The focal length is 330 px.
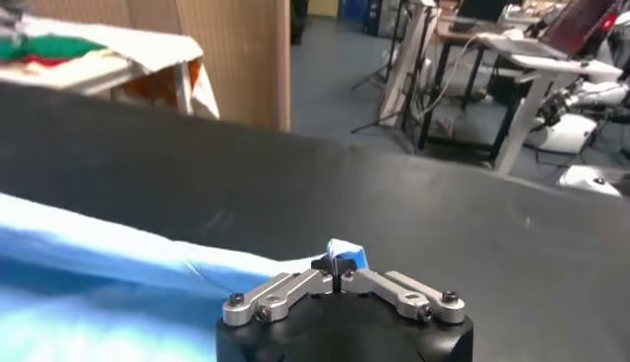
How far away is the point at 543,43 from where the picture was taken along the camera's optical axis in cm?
143.6

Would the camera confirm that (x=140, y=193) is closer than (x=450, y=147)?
Yes

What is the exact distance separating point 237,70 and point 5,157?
5.134ft

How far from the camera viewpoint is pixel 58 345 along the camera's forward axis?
0.790 feet

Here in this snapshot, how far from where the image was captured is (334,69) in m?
3.839

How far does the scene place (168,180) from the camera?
42.8cm

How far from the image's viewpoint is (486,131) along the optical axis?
2645mm

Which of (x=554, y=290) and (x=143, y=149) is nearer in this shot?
(x=554, y=290)

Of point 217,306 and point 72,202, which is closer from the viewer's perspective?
point 217,306

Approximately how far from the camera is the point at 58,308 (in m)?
0.265

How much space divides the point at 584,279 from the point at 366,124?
2.356 metres

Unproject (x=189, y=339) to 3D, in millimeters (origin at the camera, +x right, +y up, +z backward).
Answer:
(-100, -119, -251)

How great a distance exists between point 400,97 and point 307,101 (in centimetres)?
90.2

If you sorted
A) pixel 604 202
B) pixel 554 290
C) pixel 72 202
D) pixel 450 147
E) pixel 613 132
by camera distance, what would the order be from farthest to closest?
1. pixel 613 132
2. pixel 450 147
3. pixel 604 202
4. pixel 72 202
5. pixel 554 290

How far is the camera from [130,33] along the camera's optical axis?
1.032m

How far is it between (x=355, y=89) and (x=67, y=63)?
2.795 m

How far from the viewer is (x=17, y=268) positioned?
294mm

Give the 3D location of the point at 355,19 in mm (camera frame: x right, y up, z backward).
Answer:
(738, 3192, -6139)

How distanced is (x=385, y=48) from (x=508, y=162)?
3826mm

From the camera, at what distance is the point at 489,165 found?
6.943ft

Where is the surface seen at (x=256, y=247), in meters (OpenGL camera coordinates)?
(-0.064, -0.064, -0.343)

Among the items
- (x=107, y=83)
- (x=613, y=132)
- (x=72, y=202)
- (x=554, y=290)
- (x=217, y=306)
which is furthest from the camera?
(x=613, y=132)

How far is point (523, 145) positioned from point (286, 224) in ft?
8.618
